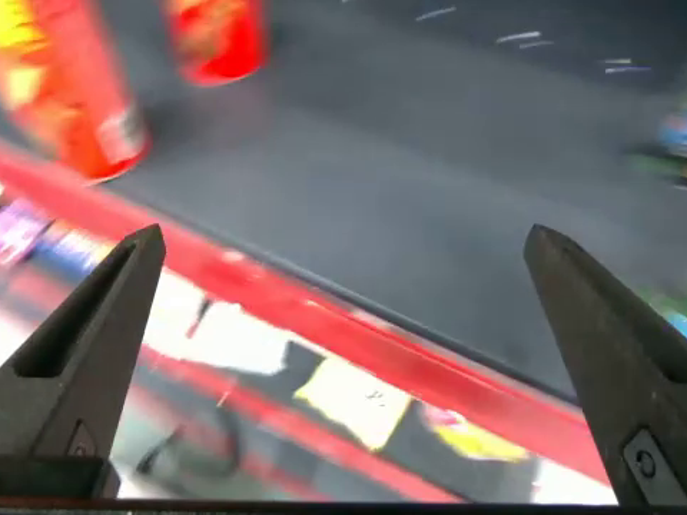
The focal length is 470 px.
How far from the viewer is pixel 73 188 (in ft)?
1.07

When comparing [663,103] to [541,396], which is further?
[663,103]

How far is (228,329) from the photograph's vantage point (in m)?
0.68

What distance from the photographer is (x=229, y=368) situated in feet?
2.20

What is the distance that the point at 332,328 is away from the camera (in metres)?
0.29

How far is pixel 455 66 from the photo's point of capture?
425 mm

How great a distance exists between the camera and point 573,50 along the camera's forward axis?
428mm

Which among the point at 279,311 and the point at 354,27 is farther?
the point at 354,27

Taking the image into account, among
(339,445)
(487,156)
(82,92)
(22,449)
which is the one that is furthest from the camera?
(339,445)

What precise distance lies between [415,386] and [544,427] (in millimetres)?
73

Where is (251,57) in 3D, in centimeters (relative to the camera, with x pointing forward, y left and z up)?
(39.5, 7.9, 16.9)

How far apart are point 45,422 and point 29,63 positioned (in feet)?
0.80

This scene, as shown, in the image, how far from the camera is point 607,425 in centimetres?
9.5

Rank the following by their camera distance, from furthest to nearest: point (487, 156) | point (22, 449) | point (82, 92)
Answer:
point (487, 156)
point (82, 92)
point (22, 449)

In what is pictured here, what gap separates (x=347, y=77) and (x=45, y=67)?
0.24 m

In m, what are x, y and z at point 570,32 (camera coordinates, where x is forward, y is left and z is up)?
(0.433, -0.198, 0.199)

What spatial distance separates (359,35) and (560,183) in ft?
0.74

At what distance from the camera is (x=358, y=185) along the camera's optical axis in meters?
0.35

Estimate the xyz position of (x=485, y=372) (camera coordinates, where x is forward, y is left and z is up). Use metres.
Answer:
(0.274, -0.080, -0.065)

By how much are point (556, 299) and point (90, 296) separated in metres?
0.10

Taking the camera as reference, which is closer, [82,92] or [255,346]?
[82,92]

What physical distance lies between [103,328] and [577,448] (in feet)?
0.91

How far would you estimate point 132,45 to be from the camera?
1.385 feet
